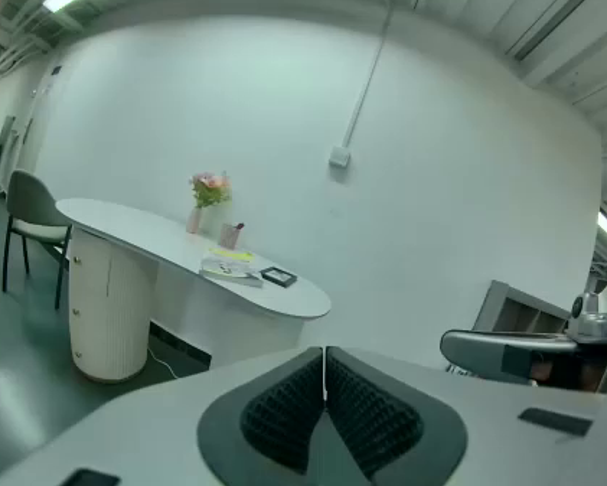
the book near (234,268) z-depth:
699 mm.
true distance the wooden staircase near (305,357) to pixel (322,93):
No wooden staircase in view.
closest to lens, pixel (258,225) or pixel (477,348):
Pixel (477,348).
